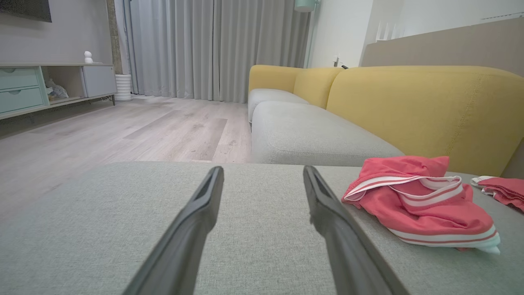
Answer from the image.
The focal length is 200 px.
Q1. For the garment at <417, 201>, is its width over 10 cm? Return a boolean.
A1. True

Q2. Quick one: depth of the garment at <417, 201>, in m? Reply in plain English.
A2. The distance between the lens and the garment at <417, 201> is 0.262 m.

